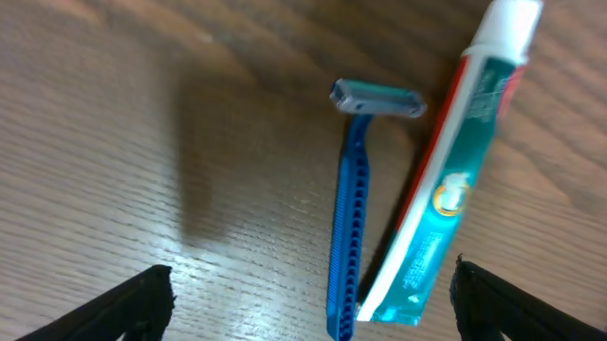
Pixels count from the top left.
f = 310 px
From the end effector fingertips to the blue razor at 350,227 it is 4.3 cm.
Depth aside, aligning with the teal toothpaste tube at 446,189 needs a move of 5.7 cm to the right and 1.2 cm up.
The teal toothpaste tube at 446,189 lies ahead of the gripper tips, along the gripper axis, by 3.5 cm.
